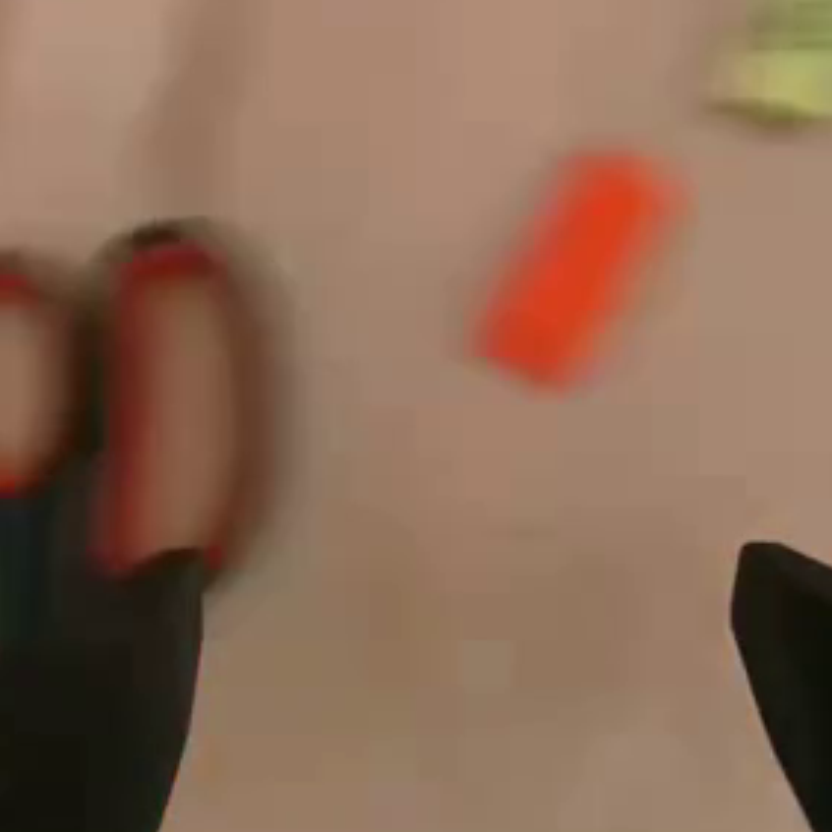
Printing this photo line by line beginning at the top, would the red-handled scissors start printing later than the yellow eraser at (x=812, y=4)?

Yes

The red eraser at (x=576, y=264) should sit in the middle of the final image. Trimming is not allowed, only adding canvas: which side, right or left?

Right

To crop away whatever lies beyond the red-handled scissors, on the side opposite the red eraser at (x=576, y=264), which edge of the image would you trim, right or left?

Left

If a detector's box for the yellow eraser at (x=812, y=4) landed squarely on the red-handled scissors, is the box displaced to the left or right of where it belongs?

Left

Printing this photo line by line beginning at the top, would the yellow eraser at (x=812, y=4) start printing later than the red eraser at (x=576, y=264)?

No

